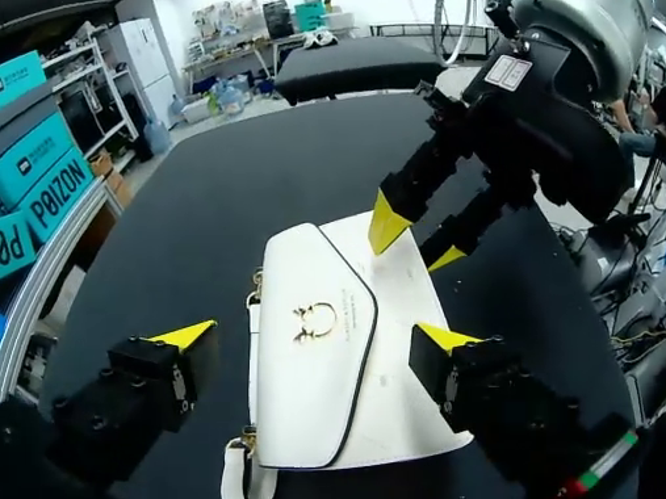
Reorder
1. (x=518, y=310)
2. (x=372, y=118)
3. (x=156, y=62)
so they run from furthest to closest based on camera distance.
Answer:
(x=156, y=62), (x=372, y=118), (x=518, y=310)

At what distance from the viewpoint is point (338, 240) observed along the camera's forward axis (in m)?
0.24

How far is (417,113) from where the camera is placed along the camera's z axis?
530mm

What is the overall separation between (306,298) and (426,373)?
12.4 cm

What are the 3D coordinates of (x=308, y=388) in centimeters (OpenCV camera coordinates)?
(-1.5, 8.9, 16.1)

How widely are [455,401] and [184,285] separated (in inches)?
12.53

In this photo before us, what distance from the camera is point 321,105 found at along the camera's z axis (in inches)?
25.64

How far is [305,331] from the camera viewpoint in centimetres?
18.9

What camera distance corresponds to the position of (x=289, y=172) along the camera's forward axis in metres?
0.44

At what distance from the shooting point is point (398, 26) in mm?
3321

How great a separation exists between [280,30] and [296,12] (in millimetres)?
408

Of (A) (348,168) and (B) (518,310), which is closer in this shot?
(B) (518,310)

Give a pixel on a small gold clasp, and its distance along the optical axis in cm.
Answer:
[313, 319], 19.3 cm

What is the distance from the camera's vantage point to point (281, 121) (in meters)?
0.61

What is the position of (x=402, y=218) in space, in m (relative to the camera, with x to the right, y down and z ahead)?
(0.047, -0.020, 0.182)

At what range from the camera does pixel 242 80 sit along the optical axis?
344.6cm

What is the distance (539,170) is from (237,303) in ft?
0.94

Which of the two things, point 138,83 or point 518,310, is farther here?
point 138,83
